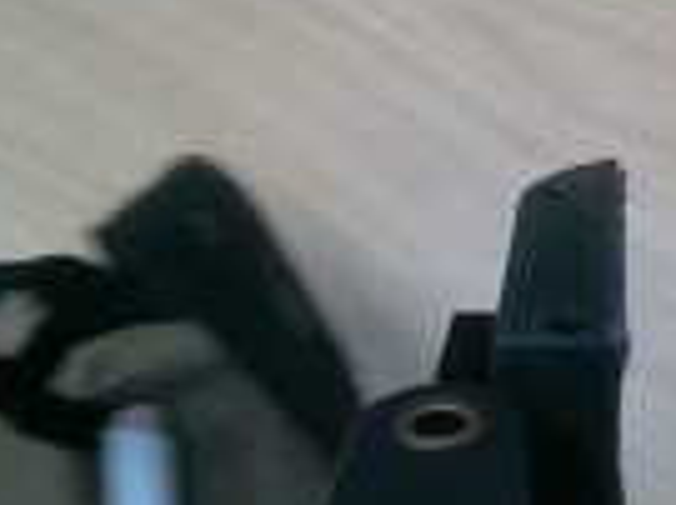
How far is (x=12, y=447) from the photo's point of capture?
241 millimetres

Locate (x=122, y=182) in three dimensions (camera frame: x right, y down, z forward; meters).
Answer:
(-0.052, -0.018, 0.297)

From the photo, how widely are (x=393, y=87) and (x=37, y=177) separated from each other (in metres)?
0.09

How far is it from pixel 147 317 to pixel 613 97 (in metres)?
0.12

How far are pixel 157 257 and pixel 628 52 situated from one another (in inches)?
5.72

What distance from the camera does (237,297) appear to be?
0.595ft

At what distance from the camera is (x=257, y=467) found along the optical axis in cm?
24.1

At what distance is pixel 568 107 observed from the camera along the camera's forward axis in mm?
274

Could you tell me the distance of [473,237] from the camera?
0.26 m

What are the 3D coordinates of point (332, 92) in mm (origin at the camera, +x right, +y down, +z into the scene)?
(0, -43, 297)

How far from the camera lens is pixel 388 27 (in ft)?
1.00

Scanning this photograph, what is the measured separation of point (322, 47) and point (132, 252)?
126 mm

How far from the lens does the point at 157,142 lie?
30.2 cm

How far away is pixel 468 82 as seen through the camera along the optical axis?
0.29 m

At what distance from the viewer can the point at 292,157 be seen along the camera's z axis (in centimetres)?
28.8

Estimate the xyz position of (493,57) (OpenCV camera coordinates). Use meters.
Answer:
(0.042, -0.053, 0.290)
